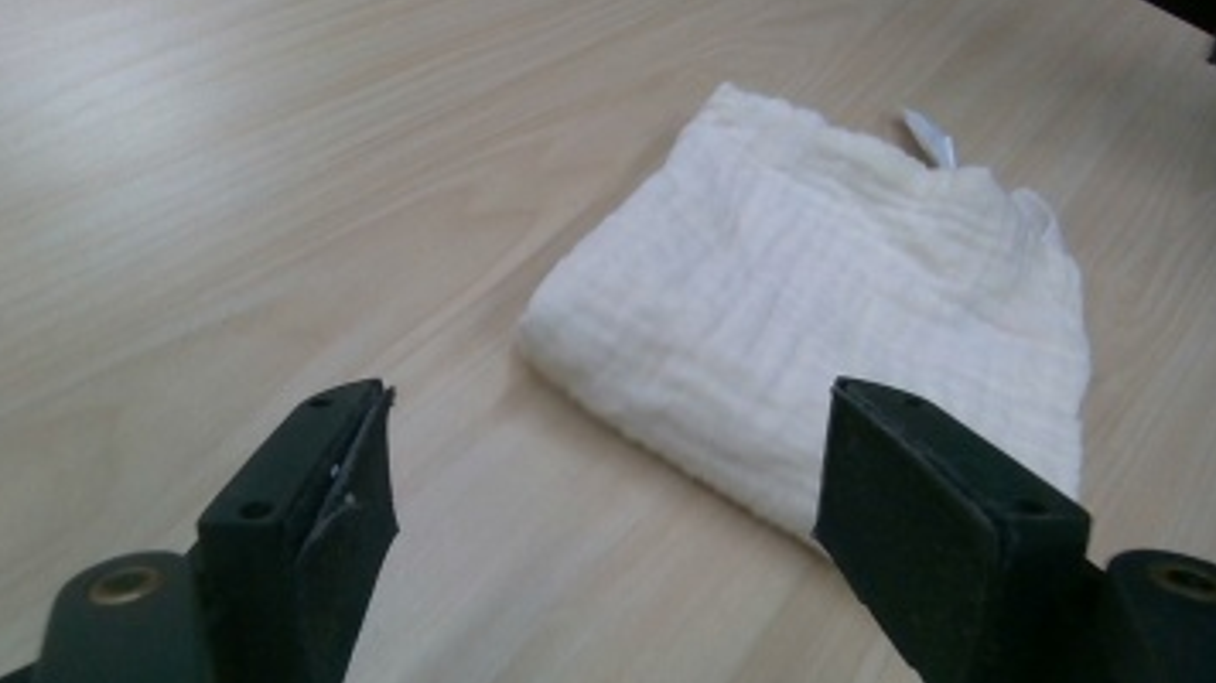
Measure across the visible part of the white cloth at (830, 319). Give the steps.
True size ≈ 15.3 cm
Edges: (624, 208), (1081, 454)
Size in the image = √((1081 − 624)² + (454 − 208)²) = 519 px
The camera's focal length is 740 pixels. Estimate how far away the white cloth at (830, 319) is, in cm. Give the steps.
Distance from the camera = focal length × true size ÷ size in the image = 740 × 15.3 ÷ 519 = 21.8 cm
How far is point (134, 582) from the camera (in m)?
0.066
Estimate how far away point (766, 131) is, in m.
0.255
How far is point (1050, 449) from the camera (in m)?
0.214
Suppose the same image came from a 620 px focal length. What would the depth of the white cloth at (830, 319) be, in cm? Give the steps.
Distance from the camera = focal length × true size ÷ size in the image = 620 × 15.3 ÷ 519 = 18.3 cm
